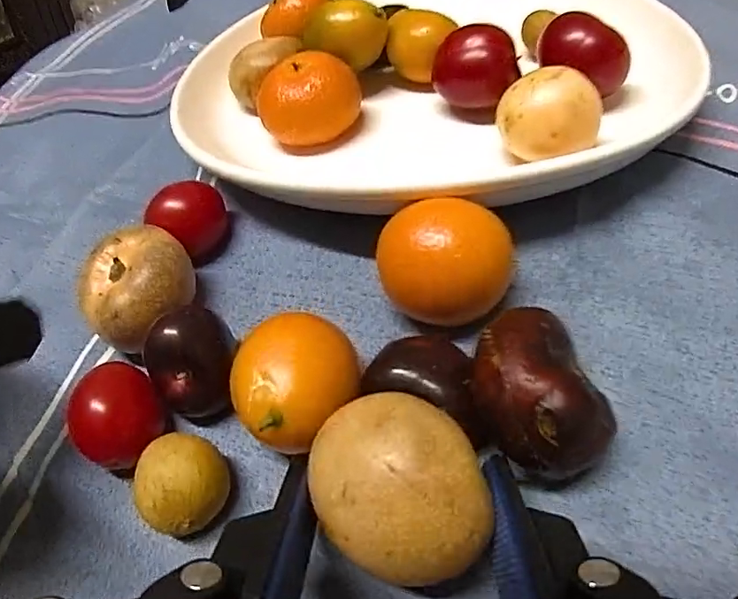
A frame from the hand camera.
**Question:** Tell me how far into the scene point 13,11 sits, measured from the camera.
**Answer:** The camera is 1.181 m from point 13,11.

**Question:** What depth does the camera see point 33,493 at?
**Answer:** It's about 0.148 m away.

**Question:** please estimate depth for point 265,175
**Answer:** 0.174 m from the camera.

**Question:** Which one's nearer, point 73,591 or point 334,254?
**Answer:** point 73,591

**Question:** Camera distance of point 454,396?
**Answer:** Looks like 0.122 m.

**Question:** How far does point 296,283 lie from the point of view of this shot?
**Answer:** About 0.184 m from the camera.

